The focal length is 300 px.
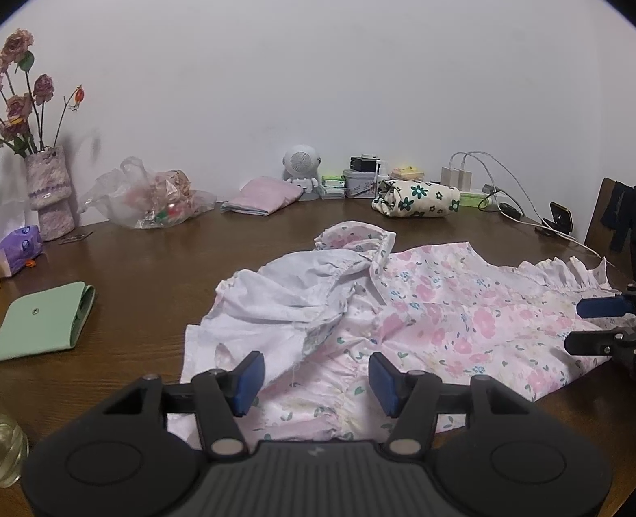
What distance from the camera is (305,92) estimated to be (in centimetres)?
65.2

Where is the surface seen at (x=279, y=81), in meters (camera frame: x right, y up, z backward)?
(-0.090, 0.427, -0.631)

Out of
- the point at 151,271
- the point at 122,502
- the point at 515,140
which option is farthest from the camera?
the point at 515,140

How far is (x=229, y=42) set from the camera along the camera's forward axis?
1.861ft

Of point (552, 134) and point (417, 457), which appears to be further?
point (552, 134)

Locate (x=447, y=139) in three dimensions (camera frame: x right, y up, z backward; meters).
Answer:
(0.358, 0.339, -0.746)

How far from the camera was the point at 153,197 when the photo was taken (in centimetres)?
52.5

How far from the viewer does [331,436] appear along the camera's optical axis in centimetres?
13.2

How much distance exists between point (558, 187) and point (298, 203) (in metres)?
0.991

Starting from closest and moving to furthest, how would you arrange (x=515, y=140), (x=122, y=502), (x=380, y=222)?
(x=122, y=502) → (x=380, y=222) → (x=515, y=140)

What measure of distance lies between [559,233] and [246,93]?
2.531ft

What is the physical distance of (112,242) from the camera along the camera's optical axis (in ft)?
1.590

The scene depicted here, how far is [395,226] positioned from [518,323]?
0.308 m

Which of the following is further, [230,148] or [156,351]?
[230,148]

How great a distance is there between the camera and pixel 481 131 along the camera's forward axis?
74.6cm

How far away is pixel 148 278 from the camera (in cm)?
34.3

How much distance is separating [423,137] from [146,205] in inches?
27.20

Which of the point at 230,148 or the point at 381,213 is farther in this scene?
the point at 230,148

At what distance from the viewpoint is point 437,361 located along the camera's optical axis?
191mm

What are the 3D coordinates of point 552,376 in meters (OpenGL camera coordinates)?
(0.178, -0.083, -0.164)

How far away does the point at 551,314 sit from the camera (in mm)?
232

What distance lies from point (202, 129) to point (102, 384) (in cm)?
63.0

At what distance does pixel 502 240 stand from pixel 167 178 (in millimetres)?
639
